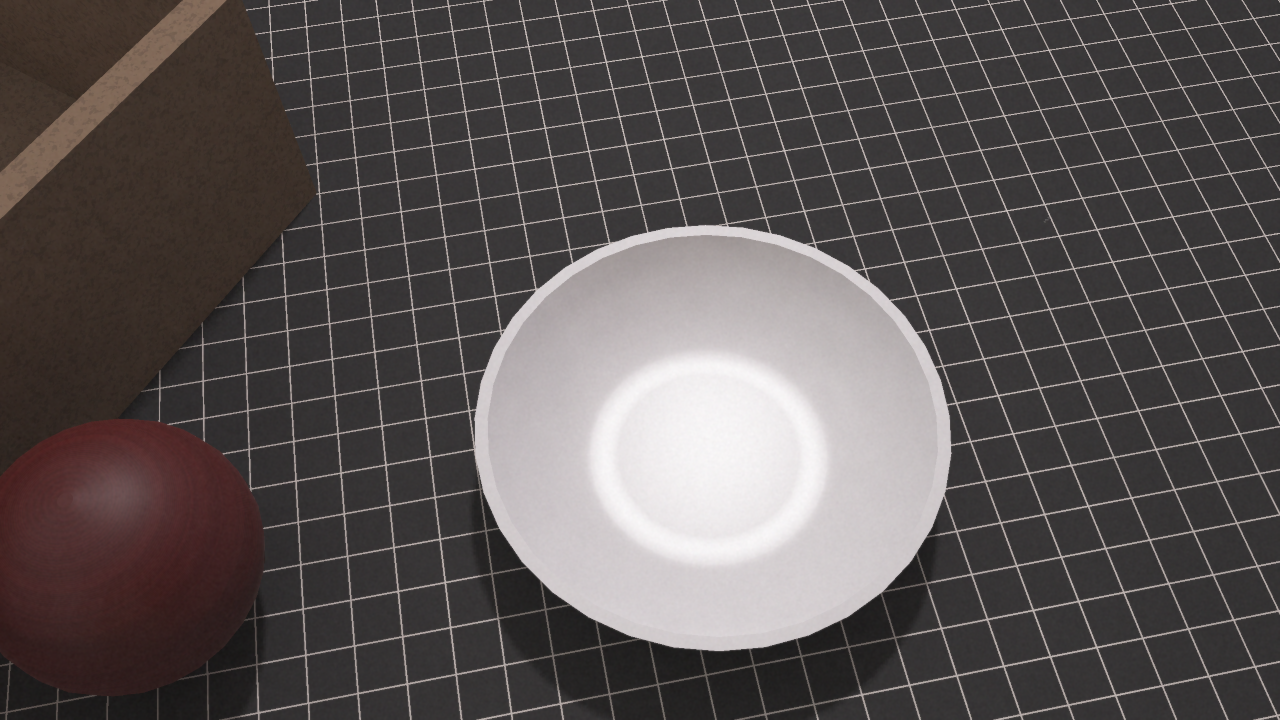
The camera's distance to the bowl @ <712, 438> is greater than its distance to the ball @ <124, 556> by 2.6 inches.
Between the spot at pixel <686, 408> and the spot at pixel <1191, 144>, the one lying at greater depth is the spot at pixel <1191, 144>.
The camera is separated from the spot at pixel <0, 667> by 10.8 inches.
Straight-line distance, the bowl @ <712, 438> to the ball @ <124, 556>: 5.3 inches.
